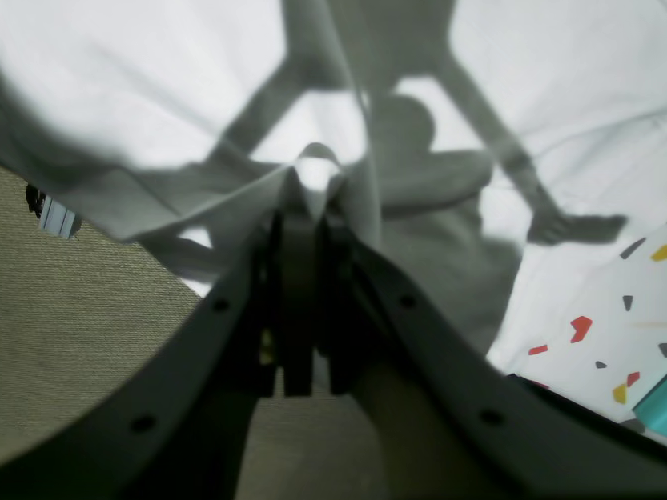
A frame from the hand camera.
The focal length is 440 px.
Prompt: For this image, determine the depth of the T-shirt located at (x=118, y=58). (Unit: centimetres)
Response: 10 centimetres

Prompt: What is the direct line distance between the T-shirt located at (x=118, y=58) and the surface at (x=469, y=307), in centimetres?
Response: 14 centimetres

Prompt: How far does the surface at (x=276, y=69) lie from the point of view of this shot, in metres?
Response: 0.11 metres

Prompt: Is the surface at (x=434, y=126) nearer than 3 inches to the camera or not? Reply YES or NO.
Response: NO

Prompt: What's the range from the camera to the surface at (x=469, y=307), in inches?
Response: 6 inches

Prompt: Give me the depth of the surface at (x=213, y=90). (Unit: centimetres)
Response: 11 centimetres

